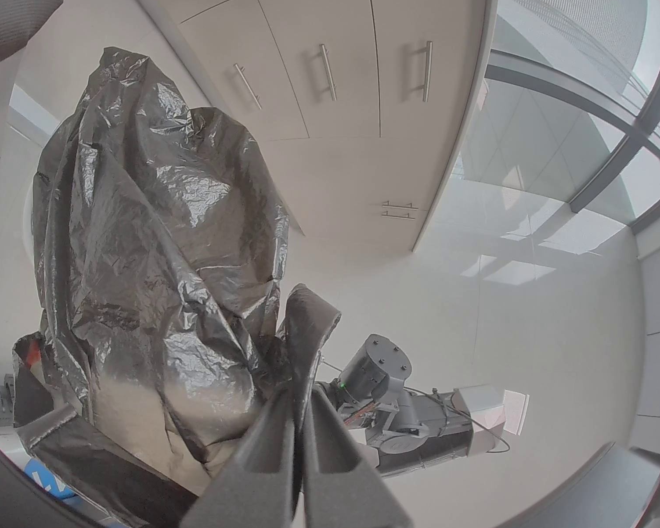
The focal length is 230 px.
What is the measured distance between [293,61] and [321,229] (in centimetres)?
92.5

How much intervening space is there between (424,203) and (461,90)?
1.606ft

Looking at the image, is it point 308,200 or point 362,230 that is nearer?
point 308,200

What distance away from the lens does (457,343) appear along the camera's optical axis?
3.577ft

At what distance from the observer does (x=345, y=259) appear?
1356mm

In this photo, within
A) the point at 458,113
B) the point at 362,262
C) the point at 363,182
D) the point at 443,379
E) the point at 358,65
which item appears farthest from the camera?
the point at 362,262

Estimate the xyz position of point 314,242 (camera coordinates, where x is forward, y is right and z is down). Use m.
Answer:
(1.432, -0.095, -0.133)

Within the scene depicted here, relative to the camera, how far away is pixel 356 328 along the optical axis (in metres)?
1.201

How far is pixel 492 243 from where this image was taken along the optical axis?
125.0 cm

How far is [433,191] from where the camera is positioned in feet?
2.641

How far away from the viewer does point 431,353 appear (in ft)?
3.587

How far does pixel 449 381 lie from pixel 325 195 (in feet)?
3.595

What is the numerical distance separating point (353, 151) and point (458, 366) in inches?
43.85

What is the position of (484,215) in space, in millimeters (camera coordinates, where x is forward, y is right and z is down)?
(1324, 998, -306)

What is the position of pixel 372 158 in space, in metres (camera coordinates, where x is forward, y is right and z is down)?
(0.720, 0.148, -0.349)

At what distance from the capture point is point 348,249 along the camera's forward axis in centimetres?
137.7

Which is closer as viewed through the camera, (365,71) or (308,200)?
(365,71)

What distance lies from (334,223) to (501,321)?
1065 millimetres

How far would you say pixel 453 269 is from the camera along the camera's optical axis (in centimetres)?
123.6

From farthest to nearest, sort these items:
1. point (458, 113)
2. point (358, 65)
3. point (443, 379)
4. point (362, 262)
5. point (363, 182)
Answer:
point (362, 262), point (443, 379), point (363, 182), point (458, 113), point (358, 65)

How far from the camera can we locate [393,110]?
0.532 metres

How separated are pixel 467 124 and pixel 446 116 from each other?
6.0 centimetres
